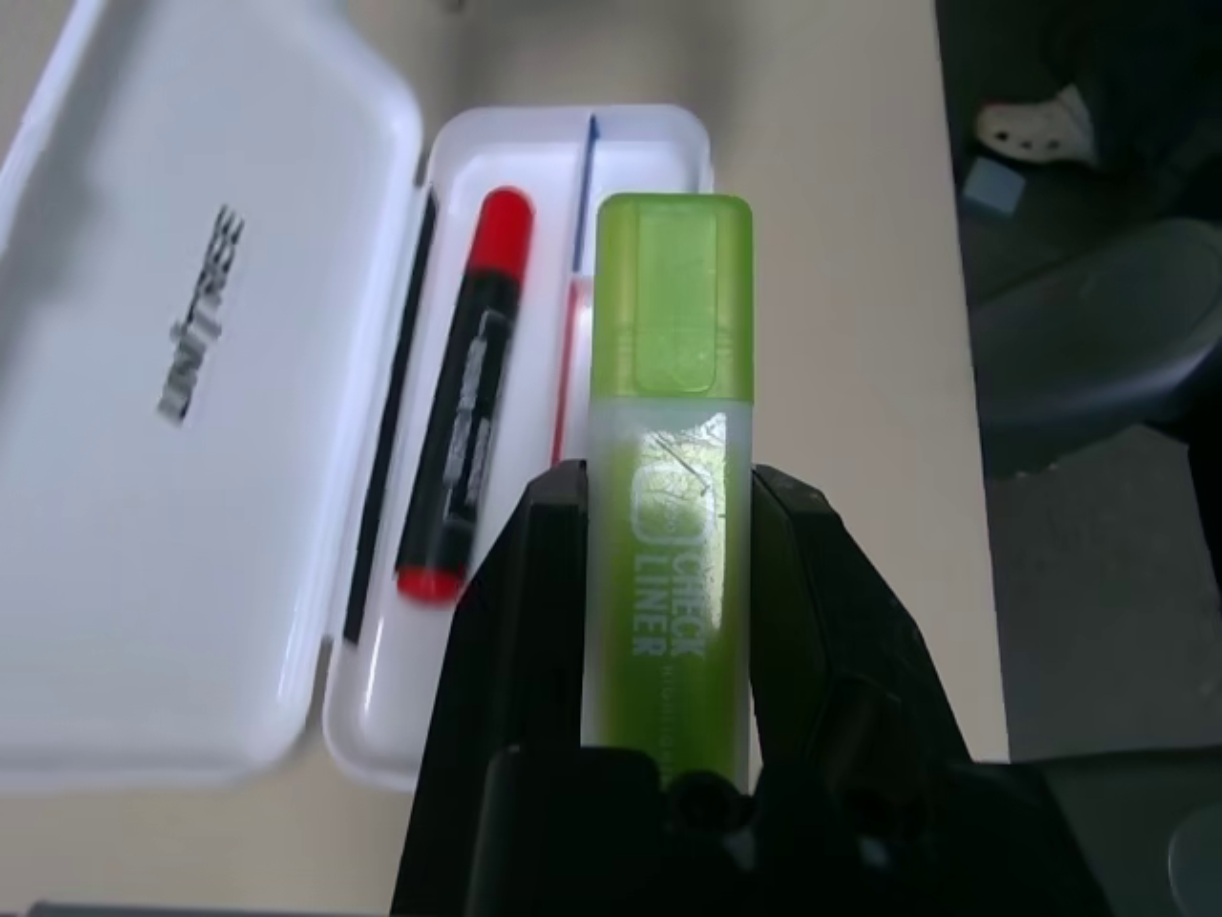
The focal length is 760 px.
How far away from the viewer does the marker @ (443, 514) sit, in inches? 7.5 in.
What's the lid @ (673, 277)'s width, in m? 0.022 m.
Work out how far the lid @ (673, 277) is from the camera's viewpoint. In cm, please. 10.5 cm.
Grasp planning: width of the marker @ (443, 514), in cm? 1.6 cm.
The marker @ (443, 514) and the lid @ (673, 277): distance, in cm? 10.7 cm.
